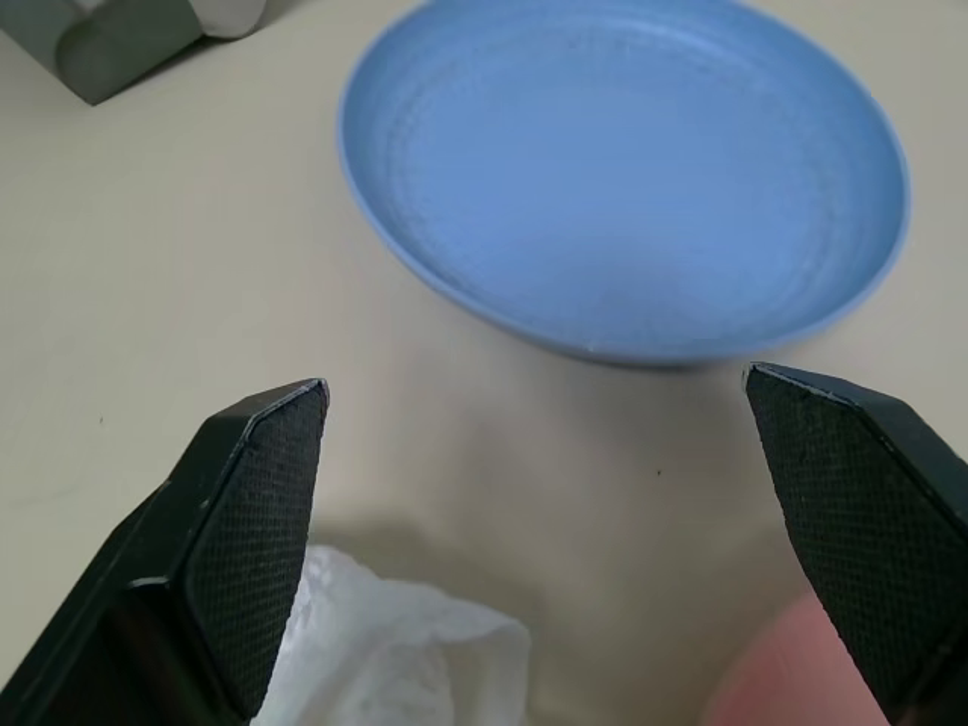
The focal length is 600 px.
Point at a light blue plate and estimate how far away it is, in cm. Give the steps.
Position in the image: (632, 180)
Edges: (350, 182), (906, 182)
Size in pixels = 906 − 350 = 556 px
Actual size ≈ 19.1 cm
Depth = focal length × actual size / size in pixels = 600 × 19.1 / 556 = 20.6 cm
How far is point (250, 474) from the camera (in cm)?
7.0
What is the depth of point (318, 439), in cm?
9.7
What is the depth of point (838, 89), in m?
0.229
